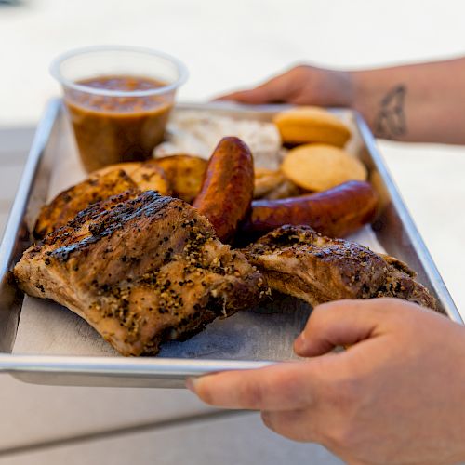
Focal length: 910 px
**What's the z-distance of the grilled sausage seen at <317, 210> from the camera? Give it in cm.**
Along the camera's viewing axis, the grilled sausage seen at <317, 210> is 54.7cm out.

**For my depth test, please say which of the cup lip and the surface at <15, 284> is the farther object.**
Between the cup lip and the surface at <15, 284>, the one lying at greater depth is the cup lip.

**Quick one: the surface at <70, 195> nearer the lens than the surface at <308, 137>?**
Yes

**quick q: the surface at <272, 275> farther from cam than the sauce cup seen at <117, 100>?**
No

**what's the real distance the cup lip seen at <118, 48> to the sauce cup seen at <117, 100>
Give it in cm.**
The segment joining the cup lip seen at <118, 48> and the sauce cup seen at <117, 100> has a length of 7.6cm.

